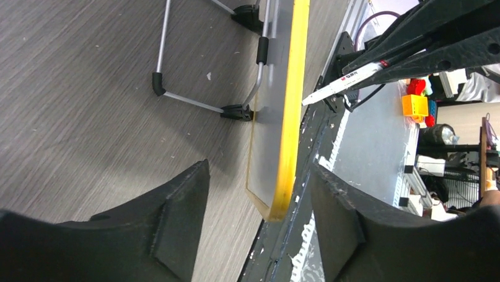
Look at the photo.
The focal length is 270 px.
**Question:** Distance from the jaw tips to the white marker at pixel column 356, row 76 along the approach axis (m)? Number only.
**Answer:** 0.101

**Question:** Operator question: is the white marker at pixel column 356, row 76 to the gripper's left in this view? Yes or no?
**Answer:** no

